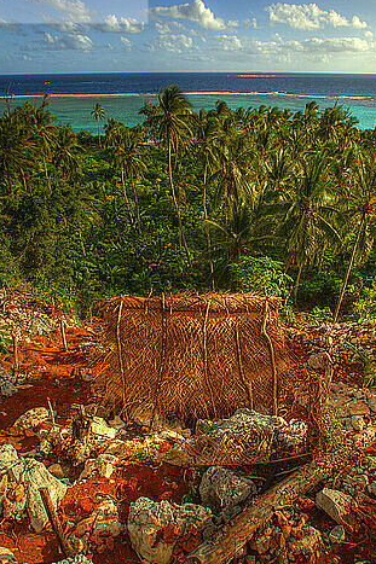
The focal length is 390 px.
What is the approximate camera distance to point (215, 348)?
7.18m

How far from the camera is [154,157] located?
61.3 metres

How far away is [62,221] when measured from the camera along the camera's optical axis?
24.6 meters

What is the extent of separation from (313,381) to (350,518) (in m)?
2.91

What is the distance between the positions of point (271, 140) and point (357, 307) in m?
27.6

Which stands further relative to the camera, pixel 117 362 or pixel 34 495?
pixel 117 362

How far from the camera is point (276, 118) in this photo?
53.2 metres

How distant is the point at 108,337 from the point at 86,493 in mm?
2809

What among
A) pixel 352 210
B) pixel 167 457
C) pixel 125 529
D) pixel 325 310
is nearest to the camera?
pixel 125 529

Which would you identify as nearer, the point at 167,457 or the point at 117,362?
the point at 167,457

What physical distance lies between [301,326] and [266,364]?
362 centimetres

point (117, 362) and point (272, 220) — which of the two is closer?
point (117, 362)

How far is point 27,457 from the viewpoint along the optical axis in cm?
624

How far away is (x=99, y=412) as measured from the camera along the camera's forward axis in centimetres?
740

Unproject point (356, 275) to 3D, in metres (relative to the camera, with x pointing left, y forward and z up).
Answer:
(-10.83, 24.82, 0.39)

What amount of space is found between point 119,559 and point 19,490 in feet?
5.27

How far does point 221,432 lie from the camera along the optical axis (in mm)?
6069

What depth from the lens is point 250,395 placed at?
23.4ft

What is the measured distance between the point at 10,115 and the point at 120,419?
46833mm

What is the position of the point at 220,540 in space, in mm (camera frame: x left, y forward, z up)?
(-375, 4379, -2962)

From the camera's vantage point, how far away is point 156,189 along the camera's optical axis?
155 ft

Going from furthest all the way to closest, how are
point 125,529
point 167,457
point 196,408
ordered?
point 196,408 > point 167,457 > point 125,529

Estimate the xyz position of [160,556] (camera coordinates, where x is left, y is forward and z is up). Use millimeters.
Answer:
(324, 4511, -3216)
